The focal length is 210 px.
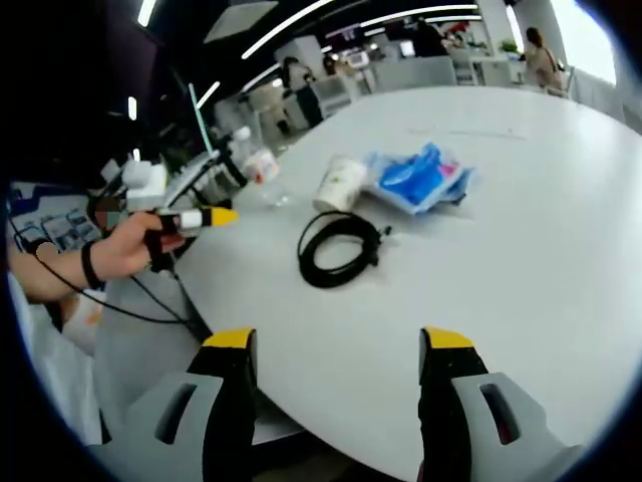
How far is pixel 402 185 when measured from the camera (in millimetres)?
260

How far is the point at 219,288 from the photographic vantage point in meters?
0.324

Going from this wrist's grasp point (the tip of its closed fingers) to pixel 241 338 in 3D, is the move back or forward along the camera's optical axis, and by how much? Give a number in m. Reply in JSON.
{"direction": "back", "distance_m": 0.040}

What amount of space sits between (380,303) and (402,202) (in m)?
0.121

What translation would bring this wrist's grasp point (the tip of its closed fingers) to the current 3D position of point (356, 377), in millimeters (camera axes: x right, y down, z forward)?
(12, 71, 31)

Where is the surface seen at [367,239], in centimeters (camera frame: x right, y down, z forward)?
(4.3, 0.4, 24.8)

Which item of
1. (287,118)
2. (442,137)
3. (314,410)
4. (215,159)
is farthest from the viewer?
(287,118)

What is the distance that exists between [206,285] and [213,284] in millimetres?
23

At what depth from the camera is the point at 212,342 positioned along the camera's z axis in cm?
8.1

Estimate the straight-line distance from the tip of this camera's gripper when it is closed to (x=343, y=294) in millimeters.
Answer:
101

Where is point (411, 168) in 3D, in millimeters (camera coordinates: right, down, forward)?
(109, -91, 262)

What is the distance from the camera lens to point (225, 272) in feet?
1.147

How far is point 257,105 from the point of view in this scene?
3796 mm

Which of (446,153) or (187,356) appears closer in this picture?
(187,356)

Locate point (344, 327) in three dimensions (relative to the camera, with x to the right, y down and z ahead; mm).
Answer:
(14, 93, 200)

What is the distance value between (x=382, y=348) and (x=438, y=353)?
0.356 feet

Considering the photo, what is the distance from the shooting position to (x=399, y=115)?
1.829 feet

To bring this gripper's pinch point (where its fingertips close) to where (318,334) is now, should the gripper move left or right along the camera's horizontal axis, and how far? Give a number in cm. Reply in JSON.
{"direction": "left", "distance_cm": 2.4}

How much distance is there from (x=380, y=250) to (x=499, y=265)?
0.141m

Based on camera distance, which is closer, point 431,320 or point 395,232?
point 431,320

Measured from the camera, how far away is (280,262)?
30.7cm

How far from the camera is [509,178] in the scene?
0.231 metres

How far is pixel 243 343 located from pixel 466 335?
174 mm

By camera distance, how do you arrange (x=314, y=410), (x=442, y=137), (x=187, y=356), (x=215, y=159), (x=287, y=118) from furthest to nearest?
(x=287, y=118) > (x=215, y=159) > (x=442, y=137) > (x=187, y=356) > (x=314, y=410)

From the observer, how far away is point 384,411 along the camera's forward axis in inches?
4.99

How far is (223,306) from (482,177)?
450mm

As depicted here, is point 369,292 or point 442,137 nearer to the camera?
point 369,292
